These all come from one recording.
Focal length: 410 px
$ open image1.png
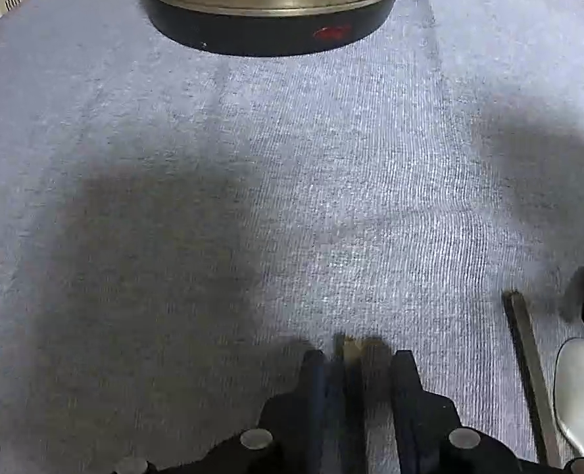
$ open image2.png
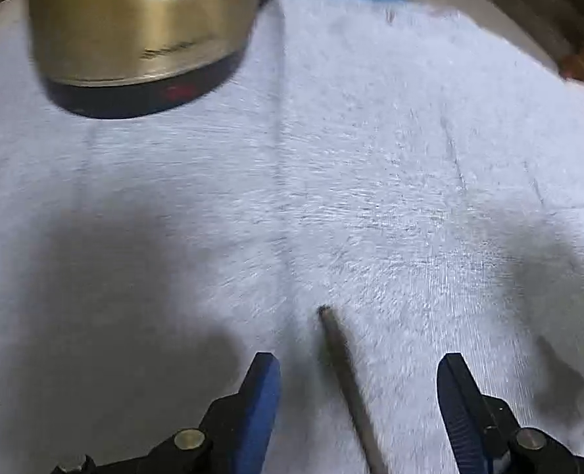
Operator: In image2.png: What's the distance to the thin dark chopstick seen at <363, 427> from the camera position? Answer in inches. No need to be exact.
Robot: 6 inches
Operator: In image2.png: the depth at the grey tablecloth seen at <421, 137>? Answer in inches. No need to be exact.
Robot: 10 inches
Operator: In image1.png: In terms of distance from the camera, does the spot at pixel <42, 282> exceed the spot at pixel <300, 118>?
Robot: no
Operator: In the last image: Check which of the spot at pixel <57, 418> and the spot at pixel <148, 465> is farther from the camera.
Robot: the spot at pixel <57, 418>
